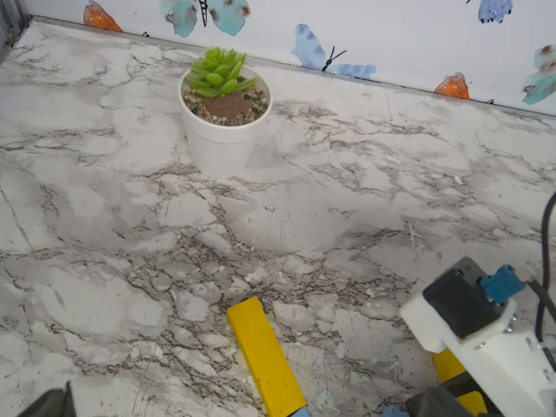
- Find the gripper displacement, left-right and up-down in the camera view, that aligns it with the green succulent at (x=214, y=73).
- left 0.8 in; up 1.6 in
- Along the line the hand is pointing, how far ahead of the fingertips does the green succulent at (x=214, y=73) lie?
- 10.7 in
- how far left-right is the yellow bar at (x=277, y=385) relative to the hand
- right 1.2 in
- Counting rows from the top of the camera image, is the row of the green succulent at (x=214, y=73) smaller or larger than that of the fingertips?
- smaller
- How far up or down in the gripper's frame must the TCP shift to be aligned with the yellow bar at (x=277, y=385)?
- down 6.5 in
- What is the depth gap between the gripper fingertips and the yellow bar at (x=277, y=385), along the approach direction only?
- 5.1 in
